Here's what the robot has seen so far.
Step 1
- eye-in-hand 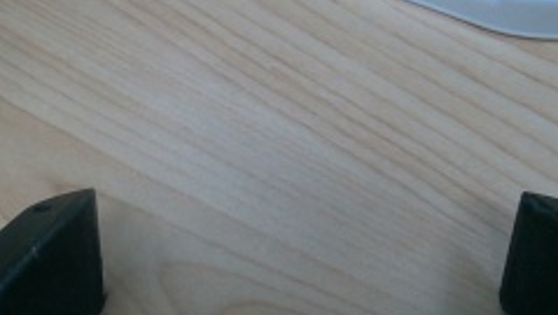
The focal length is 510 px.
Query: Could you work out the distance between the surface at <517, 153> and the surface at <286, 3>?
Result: ~7.1 centimeters.
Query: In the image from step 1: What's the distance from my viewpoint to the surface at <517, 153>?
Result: ~12.0 centimeters.
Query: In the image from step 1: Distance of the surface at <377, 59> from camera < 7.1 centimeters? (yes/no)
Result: No.
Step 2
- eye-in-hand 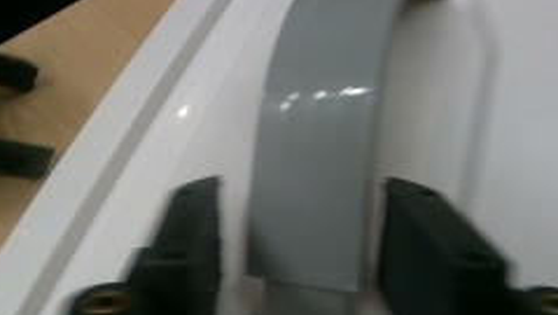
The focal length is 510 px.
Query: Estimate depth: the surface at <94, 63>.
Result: ~39.7 centimeters.
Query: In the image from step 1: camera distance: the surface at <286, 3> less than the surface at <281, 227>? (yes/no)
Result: No.
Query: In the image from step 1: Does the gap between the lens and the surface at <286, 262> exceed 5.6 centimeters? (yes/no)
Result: Yes.
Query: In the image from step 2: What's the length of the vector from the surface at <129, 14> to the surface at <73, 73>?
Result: ~7.6 centimeters.
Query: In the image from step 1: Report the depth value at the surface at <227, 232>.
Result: ~10.6 centimeters.
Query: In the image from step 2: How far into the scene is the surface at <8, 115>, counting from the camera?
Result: ~37.2 centimeters.
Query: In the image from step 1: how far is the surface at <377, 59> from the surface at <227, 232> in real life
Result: ~6.1 centimeters.
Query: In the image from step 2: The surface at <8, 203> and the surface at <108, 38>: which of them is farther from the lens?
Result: The surface at <108, 38>.
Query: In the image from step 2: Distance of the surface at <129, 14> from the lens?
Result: ~43.3 centimeters.
